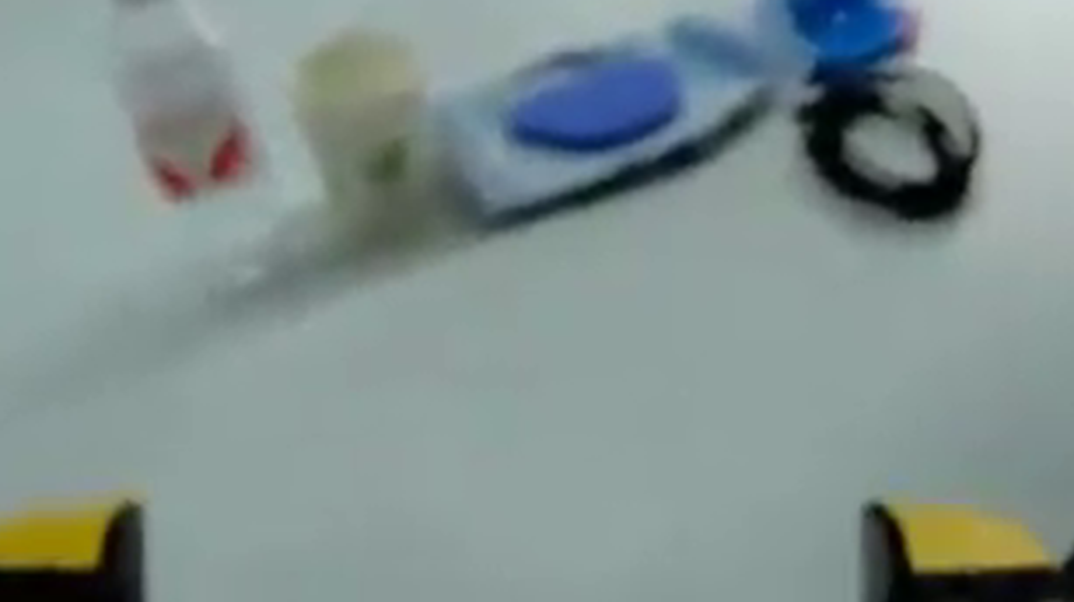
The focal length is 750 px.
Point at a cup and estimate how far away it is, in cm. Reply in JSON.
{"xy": [365, 103], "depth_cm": 32.2}
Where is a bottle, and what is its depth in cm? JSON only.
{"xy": [176, 82], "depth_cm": 28.1}
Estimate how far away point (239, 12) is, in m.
0.615
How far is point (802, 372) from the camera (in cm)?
28.3
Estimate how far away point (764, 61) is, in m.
0.426
